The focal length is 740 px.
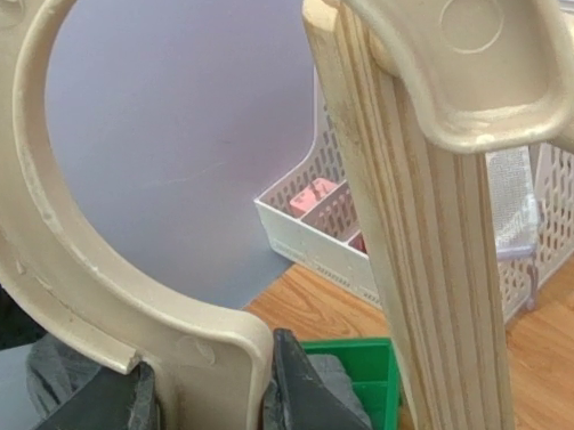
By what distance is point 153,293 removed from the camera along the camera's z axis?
0.374 ft

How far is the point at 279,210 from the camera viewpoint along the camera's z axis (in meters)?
0.988

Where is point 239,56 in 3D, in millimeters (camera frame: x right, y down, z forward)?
(-58, -184, 869)

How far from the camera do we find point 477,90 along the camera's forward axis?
0.102m

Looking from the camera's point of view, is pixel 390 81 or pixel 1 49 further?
pixel 390 81

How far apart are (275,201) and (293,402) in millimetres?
883

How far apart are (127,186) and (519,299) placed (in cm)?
45.0

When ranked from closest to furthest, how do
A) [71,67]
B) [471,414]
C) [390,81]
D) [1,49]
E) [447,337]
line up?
[1,49] → [390,81] → [447,337] → [471,414] → [71,67]

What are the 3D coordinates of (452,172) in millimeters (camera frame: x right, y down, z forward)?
(55, -14, 255)

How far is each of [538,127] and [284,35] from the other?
32.70 inches

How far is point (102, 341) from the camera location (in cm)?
11.4

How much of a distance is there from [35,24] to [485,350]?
0.863ft

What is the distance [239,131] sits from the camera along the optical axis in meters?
0.907

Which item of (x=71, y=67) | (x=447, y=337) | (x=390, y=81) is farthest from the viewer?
(x=71, y=67)

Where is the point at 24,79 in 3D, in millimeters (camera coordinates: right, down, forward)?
(-36, -19, 100)

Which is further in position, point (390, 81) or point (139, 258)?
point (139, 258)

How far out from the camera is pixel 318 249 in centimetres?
90.8

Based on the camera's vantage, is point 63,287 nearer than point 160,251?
Yes

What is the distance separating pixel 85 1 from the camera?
721 millimetres

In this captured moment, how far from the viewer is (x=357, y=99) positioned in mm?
218

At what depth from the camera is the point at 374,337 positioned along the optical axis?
774 millimetres

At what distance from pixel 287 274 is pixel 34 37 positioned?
88.0 centimetres

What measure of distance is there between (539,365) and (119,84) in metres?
0.524
